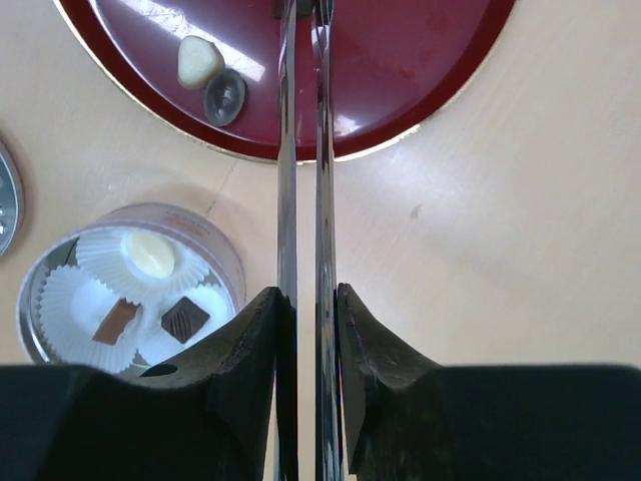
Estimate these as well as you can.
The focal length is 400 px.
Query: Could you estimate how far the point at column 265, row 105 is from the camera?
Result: The range from the camera to the point at column 265, row 105 is 27.5 centimeters.
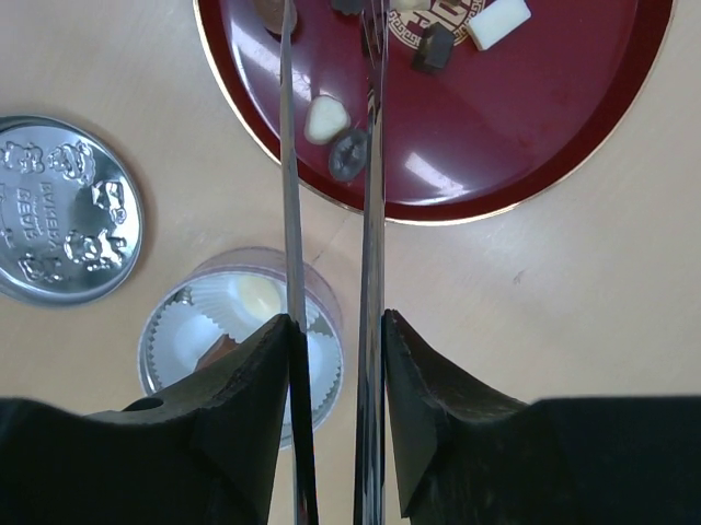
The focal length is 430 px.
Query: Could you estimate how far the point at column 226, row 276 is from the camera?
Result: The range from the camera to the point at column 226, row 276 is 29.5 centimeters.
